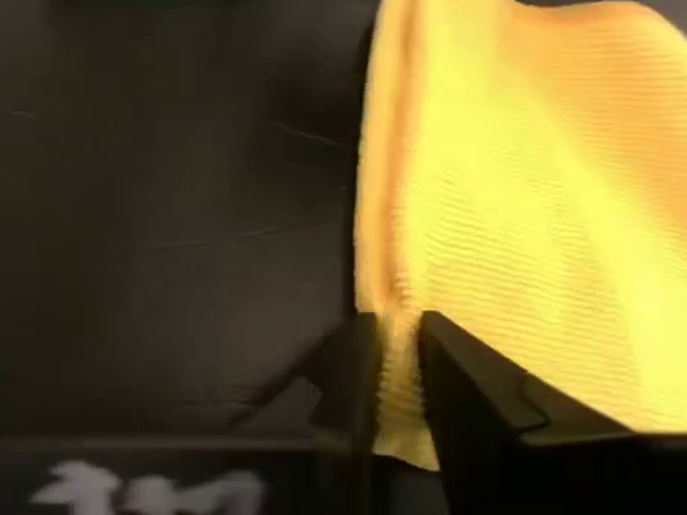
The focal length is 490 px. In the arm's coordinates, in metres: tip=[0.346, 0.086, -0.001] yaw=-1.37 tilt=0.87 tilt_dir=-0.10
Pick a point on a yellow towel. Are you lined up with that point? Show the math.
Yellow towel: pixel (590, 206)
Where the gripper would land if lowered vertically: (395, 331)
Gap right in the picture: about 0.060 m
Gap up in the picture: about 0.041 m
Picture right, in the arm's axes = (cos(yaw), sin(yaw)) = (cos(-1.37), sin(-1.37)) = (0.199, -0.980)
Picture up, in the arm's axes = (-sin(yaw), cos(yaw)) = (0.980, 0.199)
Move = gap right * picture right + gap up * picture up = 0.060 * (0.199, -0.980) + 0.041 * (0.980, 0.199) = (0.052, -0.051) m
Target = tip + move = (0.346, 0.086) + (0.052, -0.051) = (0.398, 0.035) m
Distance to move = sqrt(0.052^2 + (-0.051)^2) = 0.073 m
Lined up (within 0.02 m)? 0.073 >= 0.02, so no
